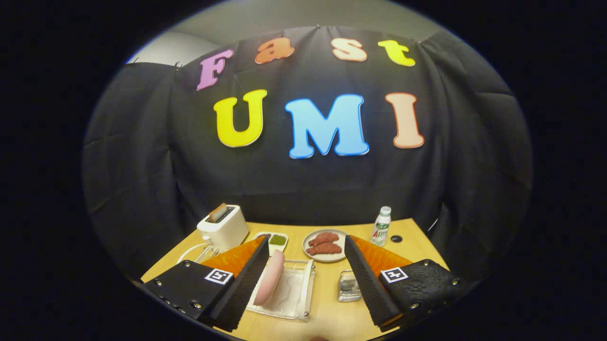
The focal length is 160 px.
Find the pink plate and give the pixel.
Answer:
[269,277]

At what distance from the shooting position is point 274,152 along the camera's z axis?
2.198ft

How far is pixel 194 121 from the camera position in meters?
0.67

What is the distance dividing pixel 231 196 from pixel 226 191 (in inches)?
1.66

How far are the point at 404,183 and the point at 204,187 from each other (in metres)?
1.07

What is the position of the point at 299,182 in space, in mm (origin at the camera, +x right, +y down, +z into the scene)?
(-41, 30, 693)

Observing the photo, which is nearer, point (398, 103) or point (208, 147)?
point (398, 103)

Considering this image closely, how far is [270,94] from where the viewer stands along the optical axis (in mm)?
600

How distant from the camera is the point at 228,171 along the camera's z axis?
720 mm

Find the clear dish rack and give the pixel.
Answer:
[298, 294]

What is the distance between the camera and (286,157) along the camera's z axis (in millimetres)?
670

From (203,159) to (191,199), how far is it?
1.165 feet

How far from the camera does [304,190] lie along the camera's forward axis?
2.296ft

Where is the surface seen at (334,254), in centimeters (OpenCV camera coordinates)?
(9.4, 32.5, 49.5)

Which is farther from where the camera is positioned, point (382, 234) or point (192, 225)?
point (192, 225)

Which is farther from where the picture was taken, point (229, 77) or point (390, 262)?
point (229, 77)

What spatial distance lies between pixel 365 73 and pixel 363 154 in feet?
1.45

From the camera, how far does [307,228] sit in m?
0.70

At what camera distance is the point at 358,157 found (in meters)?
0.63
